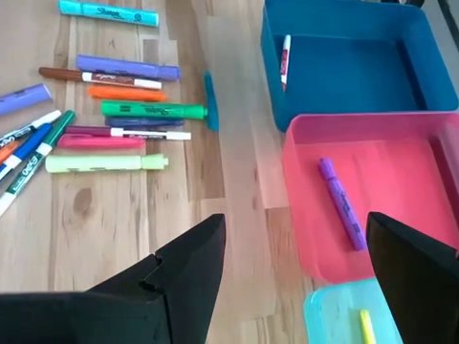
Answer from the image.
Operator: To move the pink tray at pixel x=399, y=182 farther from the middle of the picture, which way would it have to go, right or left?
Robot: Right
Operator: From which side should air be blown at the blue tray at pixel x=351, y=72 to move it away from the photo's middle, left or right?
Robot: Left
